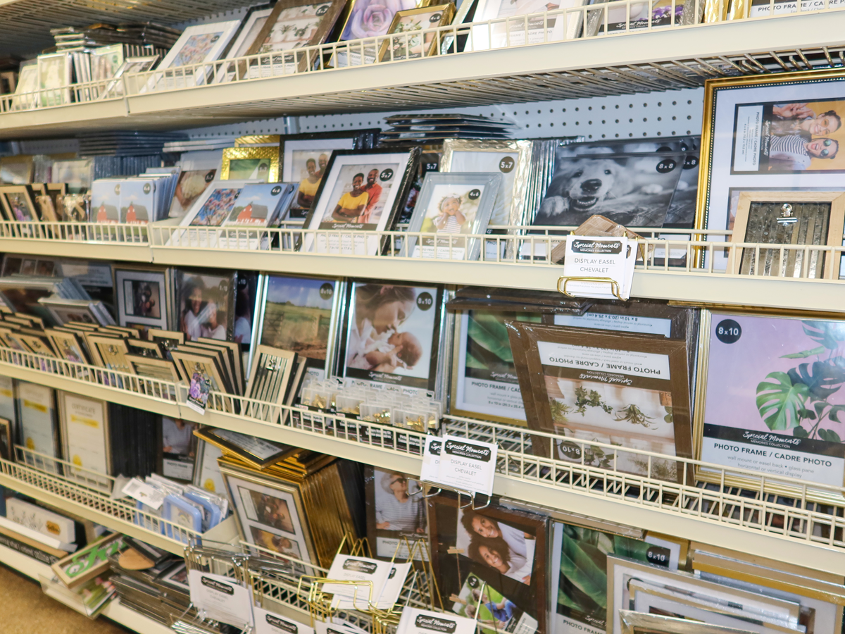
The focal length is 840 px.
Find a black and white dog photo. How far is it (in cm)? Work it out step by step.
Pixel: (612, 189)
Endpoints: (542, 199), (677, 179)
Size in pixels = √((677 − 542)² + (199 − 179)²) = 136 px
Actual size ≈ 22.6 cm
Depth = focal length × actual size ÷ size in pixels = 840 × 22.6 ÷ 136 = 139.6 cm
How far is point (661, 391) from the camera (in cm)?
128.3
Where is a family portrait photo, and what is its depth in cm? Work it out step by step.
Pixel: (392, 333)
Endpoints: (389, 381), (396, 284)
Size in pixels = √((396 − 389)² + (381 − 284)²) = 97 px
Actual size ≈ 18.4 cm
Depth = focal length × actual size ÷ size in pixels = 840 × 18.4 ÷ 97 = 159.3 cm
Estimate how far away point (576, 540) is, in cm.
148.6
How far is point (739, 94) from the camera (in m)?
1.25
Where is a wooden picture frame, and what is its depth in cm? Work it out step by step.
Pixel: (605, 392)
Endpoints: (514, 353), (691, 432)
Size in pixels = √((691 − 514)² + (432 − 353)²) = 194 px
Actual size ≈ 30.4 cm
Depth = focal length × actual size ÷ size in pixels = 840 × 30.4 ÷ 194 = 131.6 cm
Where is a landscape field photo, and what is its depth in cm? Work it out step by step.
Pixel: (298, 315)
Endpoints: (294, 277), (303, 356)
Size in pixels = √((303 − 294)² + (356 − 277)²) = 80 px
Actual size ≈ 16.2 cm
Depth = focal length × actual size ÷ size in pixels = 840 × 16.2 ÷ 80 = 170.1 cm
